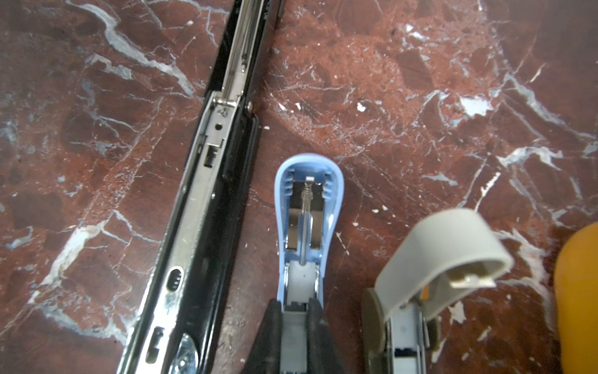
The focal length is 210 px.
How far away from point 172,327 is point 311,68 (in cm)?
16.0

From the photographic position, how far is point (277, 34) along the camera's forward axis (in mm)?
154

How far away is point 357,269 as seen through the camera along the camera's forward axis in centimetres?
12.2

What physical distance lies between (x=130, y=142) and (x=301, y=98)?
11.6cm

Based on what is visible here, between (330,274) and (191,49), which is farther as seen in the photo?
(191,49)

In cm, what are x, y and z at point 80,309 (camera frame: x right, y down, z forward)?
(-11.8, 6.3, 11.8)

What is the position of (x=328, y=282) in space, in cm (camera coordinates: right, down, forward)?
(2.1, 5.0, 12.1)

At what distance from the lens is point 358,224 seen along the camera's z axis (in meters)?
0.127

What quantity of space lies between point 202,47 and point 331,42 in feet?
0.307

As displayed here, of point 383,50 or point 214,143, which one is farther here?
point 383,50

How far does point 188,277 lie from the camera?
0.303 ft

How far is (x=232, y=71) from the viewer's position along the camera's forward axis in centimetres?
12.0

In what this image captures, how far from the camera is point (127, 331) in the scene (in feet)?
0.379

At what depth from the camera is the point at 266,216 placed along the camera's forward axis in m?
0.128

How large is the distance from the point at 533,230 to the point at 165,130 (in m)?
0.237

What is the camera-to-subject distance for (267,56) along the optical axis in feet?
0.468

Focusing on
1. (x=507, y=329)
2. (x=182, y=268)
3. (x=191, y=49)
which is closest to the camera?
(x=182, y=268)
